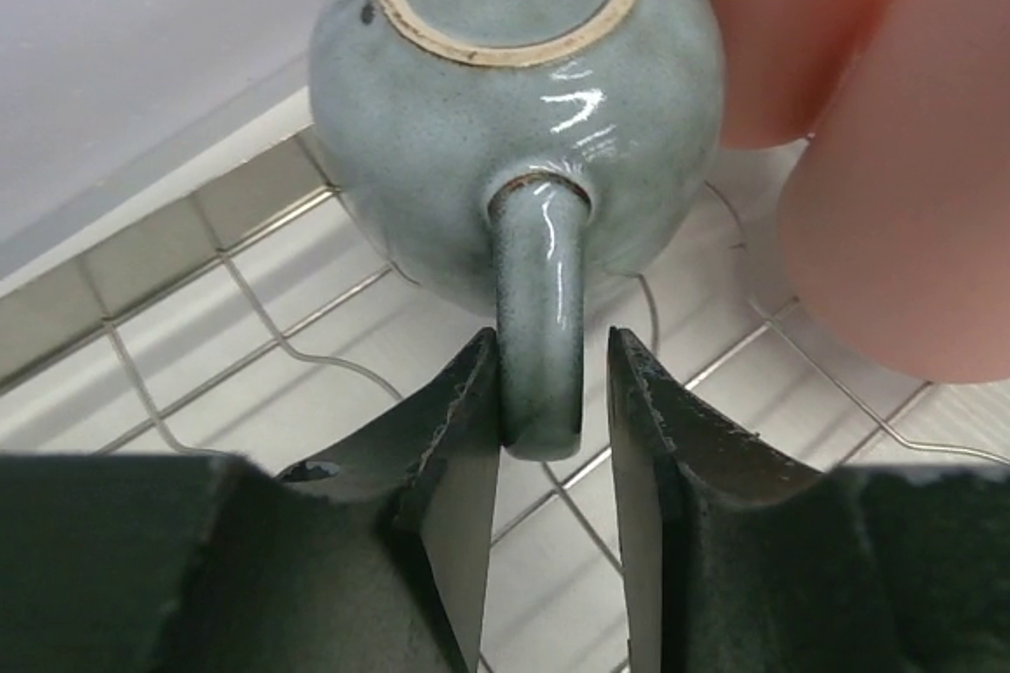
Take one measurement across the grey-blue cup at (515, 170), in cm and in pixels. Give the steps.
Real span ≈ 8.9 cm
Edges: (387, 255), (717, 38)
Span in pixels = √((717 - 387)² + (255 - 38)²) = 395 px
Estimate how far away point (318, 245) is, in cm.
26.5
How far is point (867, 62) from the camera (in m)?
0.152
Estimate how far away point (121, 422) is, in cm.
23.4
